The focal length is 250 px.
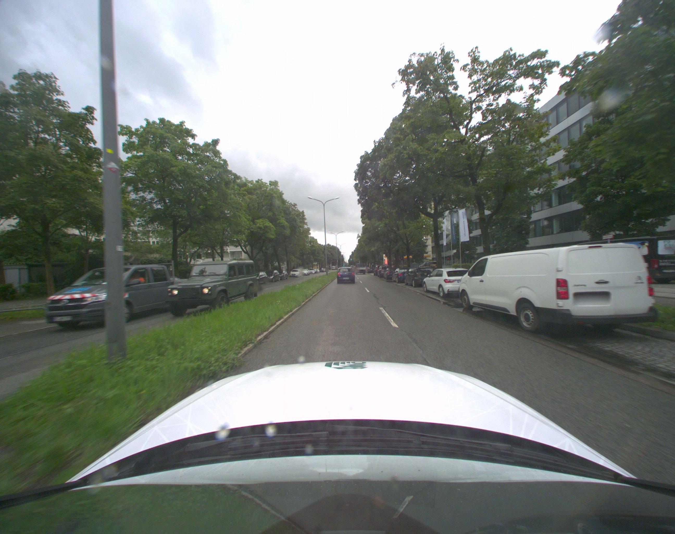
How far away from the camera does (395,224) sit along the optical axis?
30.9 m

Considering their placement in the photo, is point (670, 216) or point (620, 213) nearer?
point (620, 213)

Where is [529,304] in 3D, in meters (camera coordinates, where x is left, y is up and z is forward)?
(-4.38, -0.89, 5.90)

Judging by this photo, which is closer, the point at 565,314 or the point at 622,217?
the point at 565,314

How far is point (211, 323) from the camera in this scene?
522 centimetres

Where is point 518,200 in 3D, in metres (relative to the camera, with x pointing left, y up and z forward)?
(-9.00, 3.26, 12.91)

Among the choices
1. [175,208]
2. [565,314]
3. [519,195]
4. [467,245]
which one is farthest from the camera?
[467,245]

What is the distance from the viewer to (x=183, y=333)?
3922 millimetres

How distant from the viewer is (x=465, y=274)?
916cm

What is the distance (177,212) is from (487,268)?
1741cm

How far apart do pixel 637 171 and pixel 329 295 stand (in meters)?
11.7

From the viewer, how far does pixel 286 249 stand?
178 ft

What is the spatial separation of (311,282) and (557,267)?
15.7m

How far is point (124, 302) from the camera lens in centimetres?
838

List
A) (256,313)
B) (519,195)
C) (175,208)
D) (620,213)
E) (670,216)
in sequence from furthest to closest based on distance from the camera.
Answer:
(670,216)
(620,213)
(175,208)
(519,195)
(256,313)

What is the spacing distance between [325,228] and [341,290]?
675 inches

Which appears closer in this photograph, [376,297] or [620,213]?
[376,297]

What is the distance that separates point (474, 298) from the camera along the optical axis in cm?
847

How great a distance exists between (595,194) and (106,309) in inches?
1112

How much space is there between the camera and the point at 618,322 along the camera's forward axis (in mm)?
4793

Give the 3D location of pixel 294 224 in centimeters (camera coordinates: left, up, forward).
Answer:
(733, 616, 3874)

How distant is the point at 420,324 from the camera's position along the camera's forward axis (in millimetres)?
6493

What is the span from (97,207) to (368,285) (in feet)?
55.1
